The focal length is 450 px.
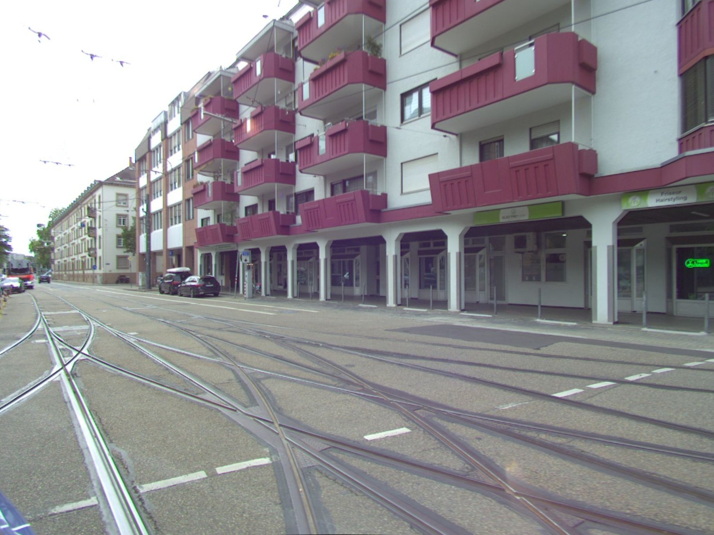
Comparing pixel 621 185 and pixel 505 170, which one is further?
pixel 505 170

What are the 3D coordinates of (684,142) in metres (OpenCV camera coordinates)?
(7.76, -2.88, 10.91)

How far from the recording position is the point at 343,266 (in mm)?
27175

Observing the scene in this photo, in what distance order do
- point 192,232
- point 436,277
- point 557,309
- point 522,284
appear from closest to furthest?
point 557,309 → point 522,284 → point 436,277 → point 192,232

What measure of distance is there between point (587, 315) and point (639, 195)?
13.6ft

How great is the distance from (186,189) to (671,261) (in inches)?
1379

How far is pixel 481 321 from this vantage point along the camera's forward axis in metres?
13.7

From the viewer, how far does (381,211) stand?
18.3m

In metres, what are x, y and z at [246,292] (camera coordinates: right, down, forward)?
(-6.64, 1.47, 26.42)

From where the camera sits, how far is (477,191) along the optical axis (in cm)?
1379

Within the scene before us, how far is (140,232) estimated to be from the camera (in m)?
51.5

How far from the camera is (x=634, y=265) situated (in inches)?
593

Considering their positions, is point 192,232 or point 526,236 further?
point 192,232

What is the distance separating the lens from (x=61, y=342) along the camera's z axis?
1031 centimetres

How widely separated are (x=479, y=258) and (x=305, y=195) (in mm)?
11559

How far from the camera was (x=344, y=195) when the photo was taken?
18.6 m

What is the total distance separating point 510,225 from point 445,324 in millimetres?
4229

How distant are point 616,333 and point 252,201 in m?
22.5

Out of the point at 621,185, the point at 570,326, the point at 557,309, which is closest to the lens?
the point at 621,185

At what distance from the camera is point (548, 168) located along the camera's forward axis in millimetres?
12040

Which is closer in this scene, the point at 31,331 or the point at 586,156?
the point at 586,156

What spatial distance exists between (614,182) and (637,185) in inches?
21.0

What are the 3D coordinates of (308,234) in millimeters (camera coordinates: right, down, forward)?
(-2580, -1679, 23279)
